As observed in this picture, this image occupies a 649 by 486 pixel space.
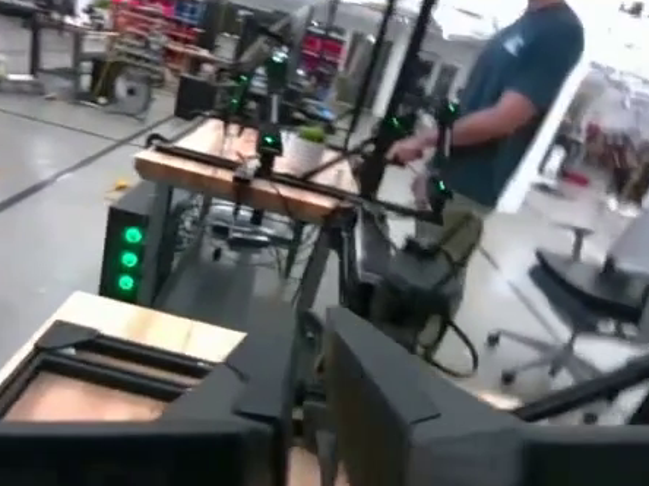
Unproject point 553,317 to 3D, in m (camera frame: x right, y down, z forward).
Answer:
(1.498, 0.496, 3.303)

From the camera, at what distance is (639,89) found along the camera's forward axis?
480.5 cm

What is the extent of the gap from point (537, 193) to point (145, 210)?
4.62m

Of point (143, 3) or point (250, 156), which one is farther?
point (143, 3)

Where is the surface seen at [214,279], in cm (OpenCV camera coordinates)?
(-58.5, 19.3, 244.3)

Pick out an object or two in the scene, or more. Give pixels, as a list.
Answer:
- person (516, 83)

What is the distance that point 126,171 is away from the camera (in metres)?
3.70

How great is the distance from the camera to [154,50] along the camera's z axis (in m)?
4.80

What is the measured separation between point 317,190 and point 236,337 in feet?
3.17

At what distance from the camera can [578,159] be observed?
5099 mm

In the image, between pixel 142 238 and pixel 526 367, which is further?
pixel 526 367

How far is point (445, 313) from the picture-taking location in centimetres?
42.8

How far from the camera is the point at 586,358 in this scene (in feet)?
9.12

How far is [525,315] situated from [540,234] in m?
1.89

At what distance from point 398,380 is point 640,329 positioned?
8.894 feet

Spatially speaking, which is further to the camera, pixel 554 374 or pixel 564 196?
pixel 564 196

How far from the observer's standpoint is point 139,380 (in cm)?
56.2

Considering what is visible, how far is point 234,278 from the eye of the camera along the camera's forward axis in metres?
2.52
